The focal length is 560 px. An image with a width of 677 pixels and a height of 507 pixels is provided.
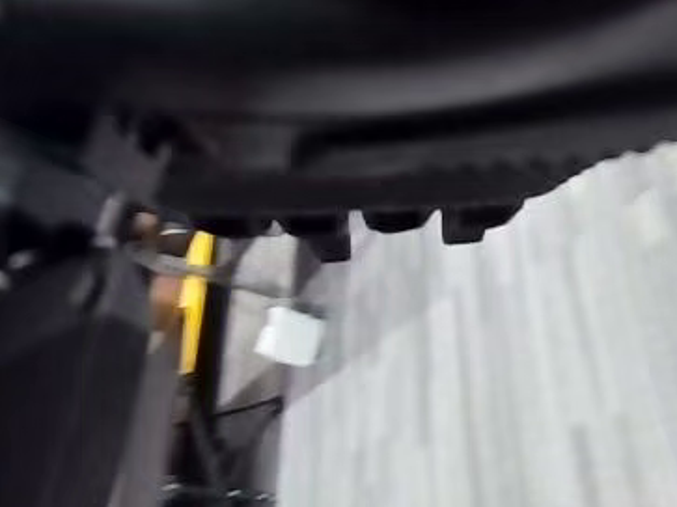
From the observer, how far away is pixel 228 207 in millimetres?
72

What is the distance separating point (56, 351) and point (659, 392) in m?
0.908

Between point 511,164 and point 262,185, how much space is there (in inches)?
1.13

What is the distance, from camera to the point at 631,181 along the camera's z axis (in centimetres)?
95.5

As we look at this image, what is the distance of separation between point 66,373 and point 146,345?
14 millimetres

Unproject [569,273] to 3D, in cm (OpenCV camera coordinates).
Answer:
(39.7, 4.0, 100.1)

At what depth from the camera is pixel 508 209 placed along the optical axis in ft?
0.276

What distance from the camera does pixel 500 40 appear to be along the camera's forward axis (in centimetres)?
5.2

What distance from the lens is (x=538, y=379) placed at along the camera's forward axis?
38.76 inches

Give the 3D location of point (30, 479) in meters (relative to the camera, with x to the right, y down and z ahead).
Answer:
(-0.035, 0.026, 0.059)

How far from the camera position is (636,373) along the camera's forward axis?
84.1 cm

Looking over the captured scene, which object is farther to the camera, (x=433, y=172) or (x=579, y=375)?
(x=579, y=375)

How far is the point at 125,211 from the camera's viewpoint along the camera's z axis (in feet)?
0.212

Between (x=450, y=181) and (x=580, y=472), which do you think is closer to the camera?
(x=450, y=181)

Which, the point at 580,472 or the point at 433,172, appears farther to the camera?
the point at 580,472

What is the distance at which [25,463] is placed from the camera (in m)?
0.058

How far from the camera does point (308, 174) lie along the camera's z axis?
0.068 metres

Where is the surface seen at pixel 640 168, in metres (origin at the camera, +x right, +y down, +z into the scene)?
(0.473, -0.127, 0.945)

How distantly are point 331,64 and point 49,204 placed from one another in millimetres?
32

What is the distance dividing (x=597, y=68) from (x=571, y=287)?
1.008 m

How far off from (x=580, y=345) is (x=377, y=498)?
0.620m
